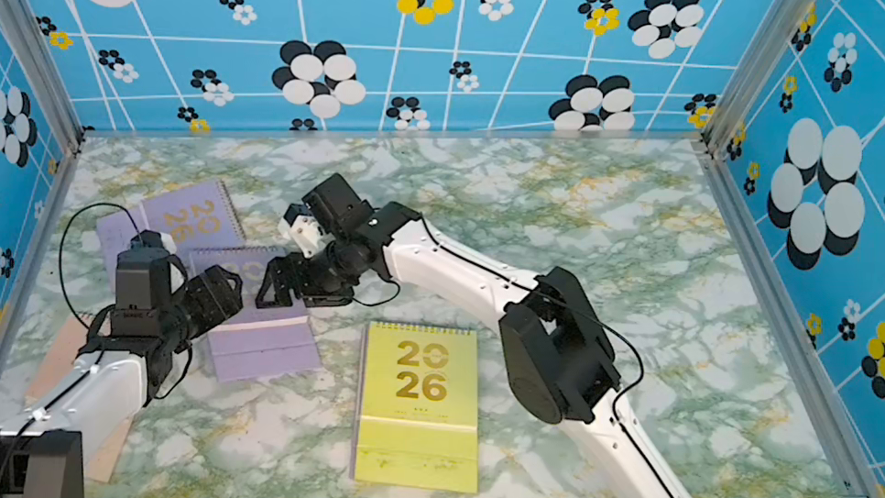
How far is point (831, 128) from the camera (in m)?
0.98
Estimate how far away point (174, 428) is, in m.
0.89
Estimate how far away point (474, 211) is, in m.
1.12
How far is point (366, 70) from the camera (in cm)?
116.9
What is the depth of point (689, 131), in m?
1.25
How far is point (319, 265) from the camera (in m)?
0.89
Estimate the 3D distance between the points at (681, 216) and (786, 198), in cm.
15.9
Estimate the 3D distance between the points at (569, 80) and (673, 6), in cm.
19.8
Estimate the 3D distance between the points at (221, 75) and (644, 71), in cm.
73.0
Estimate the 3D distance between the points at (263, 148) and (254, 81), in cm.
11.9
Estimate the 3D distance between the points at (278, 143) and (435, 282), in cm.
57.6
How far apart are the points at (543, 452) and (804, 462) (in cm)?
33.1
